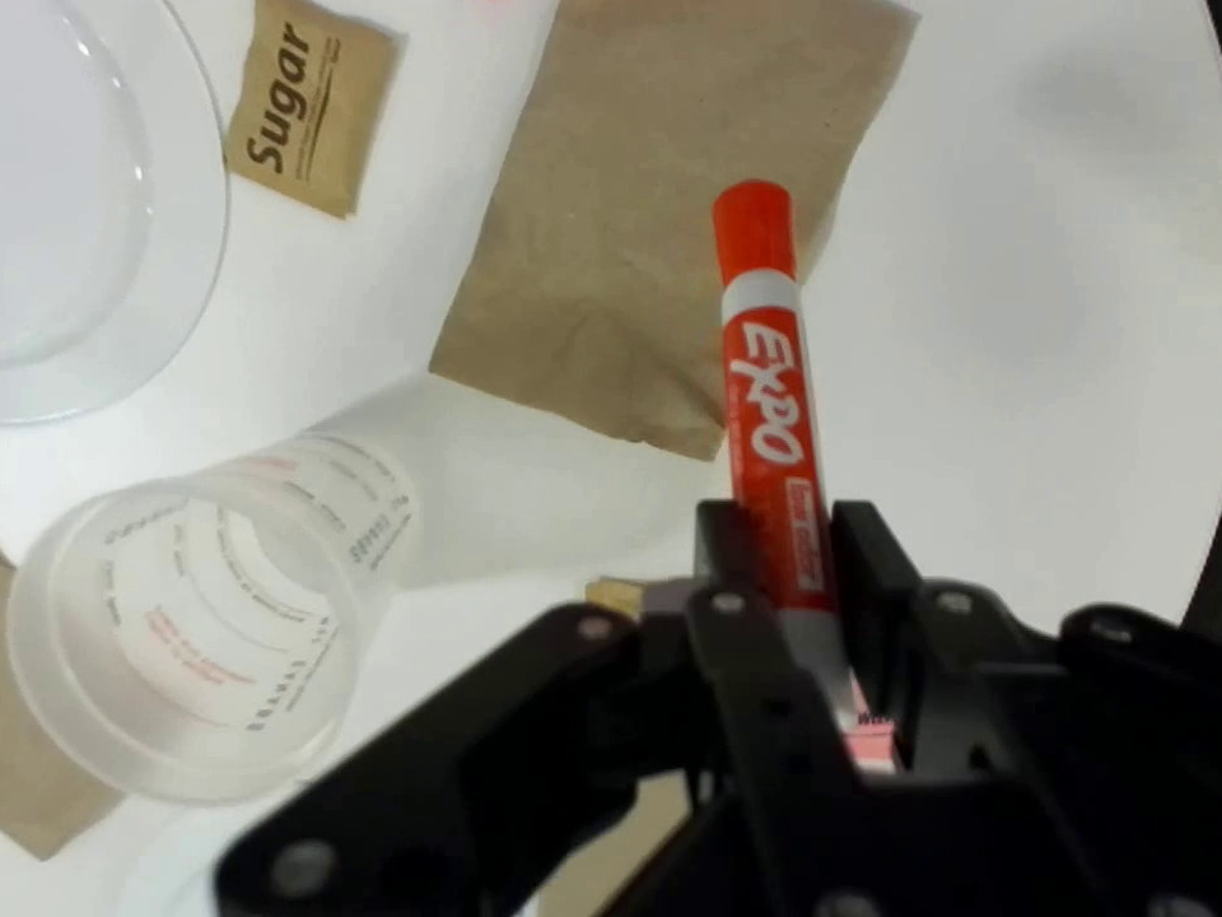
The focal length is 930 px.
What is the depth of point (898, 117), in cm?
29.7
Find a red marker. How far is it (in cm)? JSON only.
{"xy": [774, 466], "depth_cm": 16.7}
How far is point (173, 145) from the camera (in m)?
0.314
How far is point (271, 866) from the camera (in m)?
0.082
